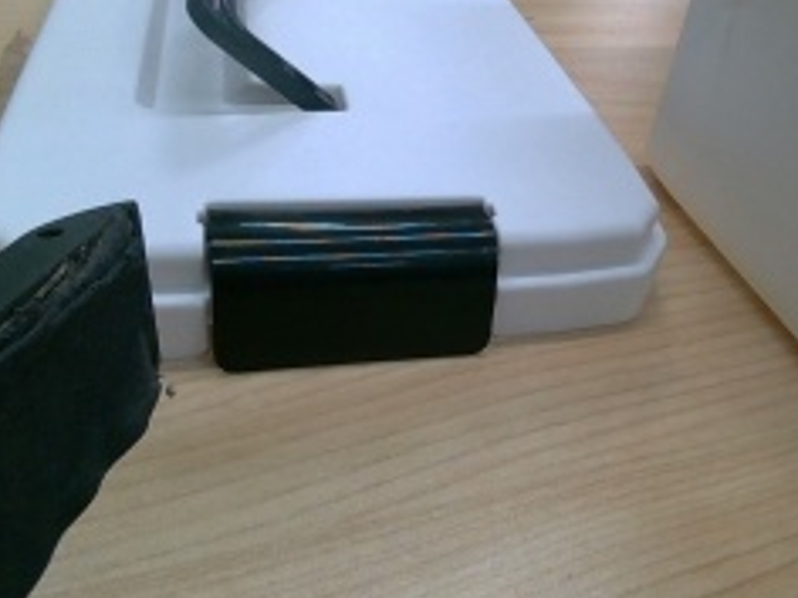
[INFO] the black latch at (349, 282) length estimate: 6.5 cm
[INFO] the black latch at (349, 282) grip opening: 3.8 cm
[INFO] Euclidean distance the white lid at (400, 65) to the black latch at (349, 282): 9.9 cm
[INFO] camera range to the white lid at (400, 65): 24.2 cm
